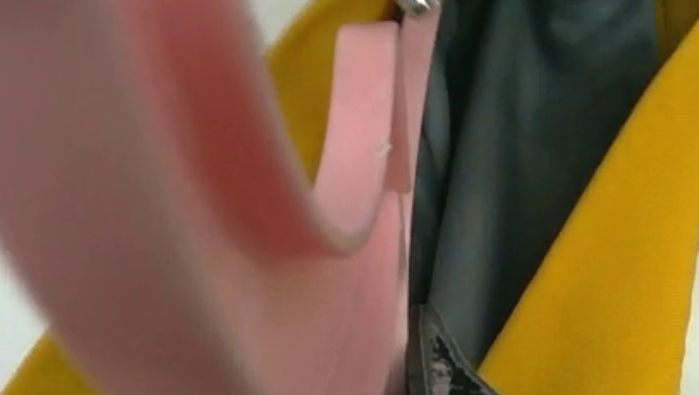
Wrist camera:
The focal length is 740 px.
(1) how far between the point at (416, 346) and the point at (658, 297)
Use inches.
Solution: 2.3 in
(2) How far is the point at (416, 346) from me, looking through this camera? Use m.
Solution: 0.113 m
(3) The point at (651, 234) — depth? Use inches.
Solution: 5.8 in
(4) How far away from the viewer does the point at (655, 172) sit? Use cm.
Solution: 15.2 cm
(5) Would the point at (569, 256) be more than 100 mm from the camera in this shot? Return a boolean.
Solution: true
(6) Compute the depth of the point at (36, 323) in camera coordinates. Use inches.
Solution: 21.3 in
